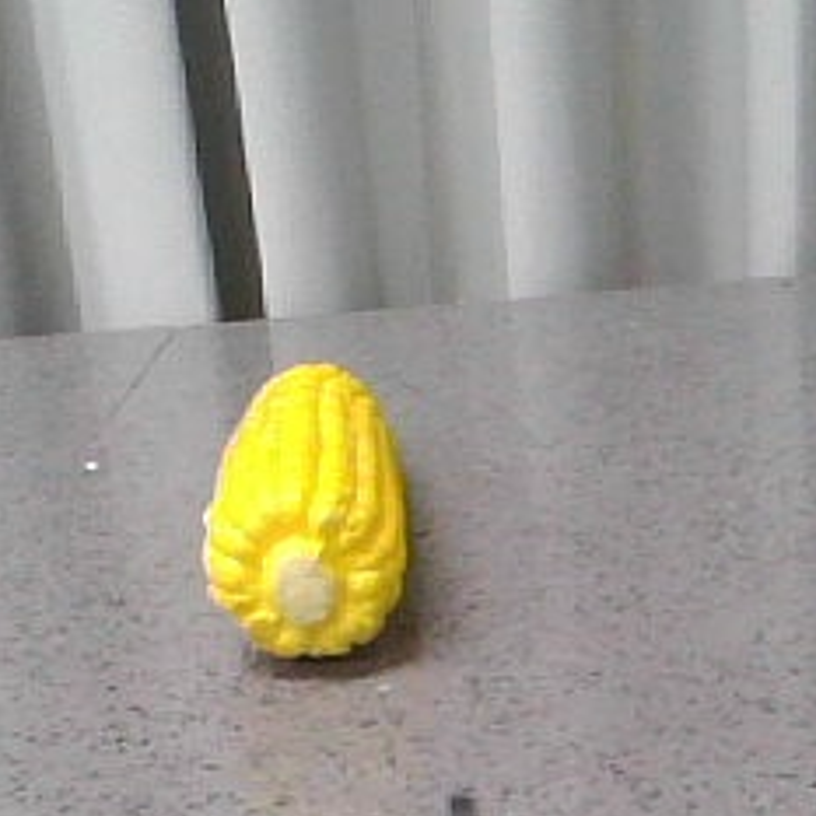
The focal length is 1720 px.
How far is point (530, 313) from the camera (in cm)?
74.6
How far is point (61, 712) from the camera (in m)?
0.41
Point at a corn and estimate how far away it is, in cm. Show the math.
Location: (313, 509)
Endpoints: (204, 513), (408, 513)
Size in pixels = 408 - 204 = 204 px
True size: about 5.0 cm
Distance from the camera = focal length * true size / size in pixels = 1720 * 5.0 / 204 = 42.2 cm
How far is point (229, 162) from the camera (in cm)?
78.2
